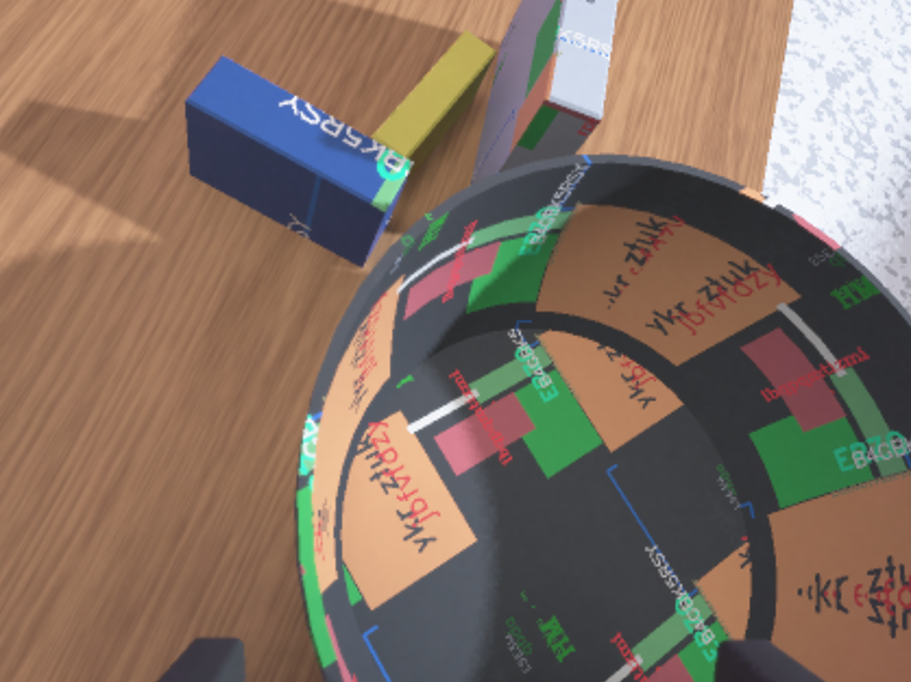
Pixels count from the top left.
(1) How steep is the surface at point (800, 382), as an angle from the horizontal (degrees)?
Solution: 77
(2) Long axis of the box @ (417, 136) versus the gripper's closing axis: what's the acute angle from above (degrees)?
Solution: 58
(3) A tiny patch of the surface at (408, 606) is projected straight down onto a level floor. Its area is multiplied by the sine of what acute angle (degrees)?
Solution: 90
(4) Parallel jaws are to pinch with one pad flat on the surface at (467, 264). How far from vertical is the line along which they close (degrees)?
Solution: 77
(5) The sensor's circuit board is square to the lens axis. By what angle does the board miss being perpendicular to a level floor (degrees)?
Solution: 62
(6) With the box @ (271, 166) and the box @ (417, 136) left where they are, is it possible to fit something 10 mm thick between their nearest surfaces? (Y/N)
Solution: N
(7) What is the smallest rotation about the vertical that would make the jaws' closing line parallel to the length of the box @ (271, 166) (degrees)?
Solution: 25
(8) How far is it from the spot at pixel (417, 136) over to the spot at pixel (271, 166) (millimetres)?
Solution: 43
